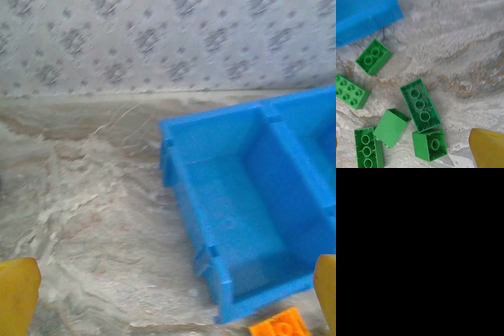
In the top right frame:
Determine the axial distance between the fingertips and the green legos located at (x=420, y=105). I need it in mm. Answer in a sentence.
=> Along where the gripper points, the separation between its tips and the green legos located at (x=420, y=105) is 93mm.
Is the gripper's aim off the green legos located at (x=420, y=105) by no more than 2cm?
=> no
